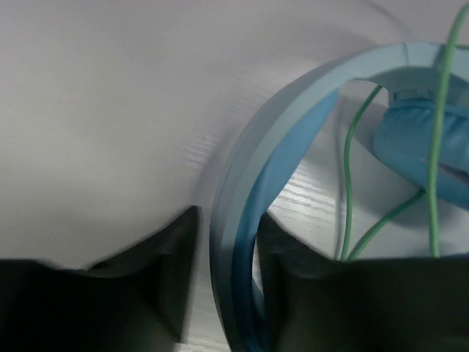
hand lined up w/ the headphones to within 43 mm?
No.
